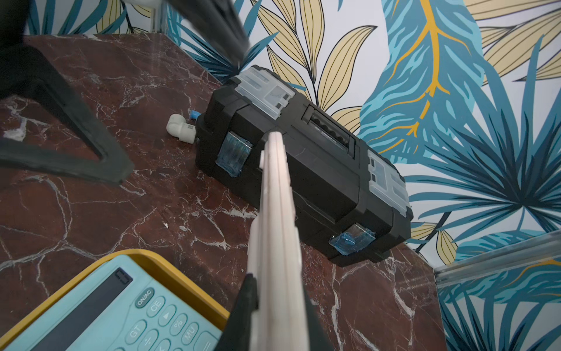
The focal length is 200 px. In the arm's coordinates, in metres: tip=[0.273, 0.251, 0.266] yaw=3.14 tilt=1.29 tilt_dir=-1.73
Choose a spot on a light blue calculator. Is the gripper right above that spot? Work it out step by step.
Light blue calculator: pixel (119, 312)
Spot straight below the gripper: (202, 335)
Offset right in the image ≈ -0.079 m
Offset up in the image ≈ 0.012 m
Image right, in the arm's axes = (cos(yaw), sin(yaw)) = (cos(3.14), sin(3.14)) = (-1.000, 0.002)
Image up, in the arm's axes = (-sin(yaw), cos(yaw)) = (-0.002, -1.000)
Move = offset right * image right + offset up * image up = -0.079 * (-1.000, 0.002) + 0.012 * (-0.002, -1.000) = (0.079, -0.012) m
Goal = tip + move = (0.273, 0.251) + (0.079, -0.012) = (0.352, 0.239) m
Length of the move = sqrt(0.079^2 + (-0.012)^2) = 0.080 m
Lined up (within 0.02 m)? 0.080 >= 0.02, so no
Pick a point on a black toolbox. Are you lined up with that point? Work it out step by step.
Black toolbox: pixel (351, 199)
Spot straight below the gripper: (202, 335)
Offset right in the image ≈ 0.177 m
Offset up in the image ≈ 0.166 m
Image right, in the arm's axes = (cos(yaw), sin(yaw)) = (cos(3.14), sin(3.14)) = (-1.000, 0.002)
Image up, in the arm's axes = (-sin(yaw), cos(yaw)) = (-0.002, -1.000)
Move = offset right * image right + offset up * image up = 0.177 * (-1.000, 0.002) + 0.166 * (-0.002, -1.000) = (-0.177, -0.166) m
Goal = tip + move = (0.273, 0.251) + (-0.177, -0.166) = (0.096, 0.085) m
Length of the move = sqrt((-0.177)^2 + (-0.166)^2) = 0.243 m
Lined up (within 0.02 m)? 0.243 >= 0.02, so no
